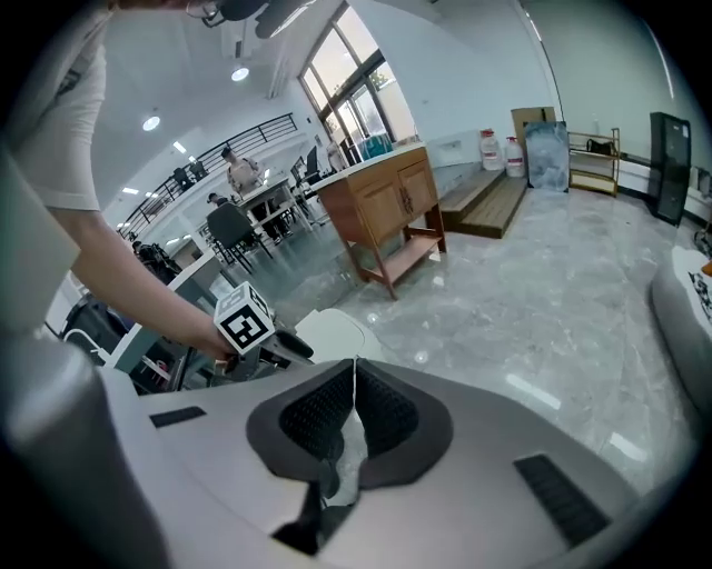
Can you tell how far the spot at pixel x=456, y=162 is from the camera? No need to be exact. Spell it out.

Two hundred twenty-one centimetres

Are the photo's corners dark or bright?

The corners are dark, as in a fisheye lens view.

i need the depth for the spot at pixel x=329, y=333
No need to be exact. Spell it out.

Forty-nine centimetres

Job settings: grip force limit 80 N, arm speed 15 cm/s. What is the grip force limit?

The grip force limit is 80 N.

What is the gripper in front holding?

It doesn't appear to be holding any object between its black fingers.

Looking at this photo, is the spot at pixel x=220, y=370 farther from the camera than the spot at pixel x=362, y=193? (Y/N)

N

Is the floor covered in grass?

No, it's shiny tile.

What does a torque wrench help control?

It helps control how tightly a bolt or nut is turned.

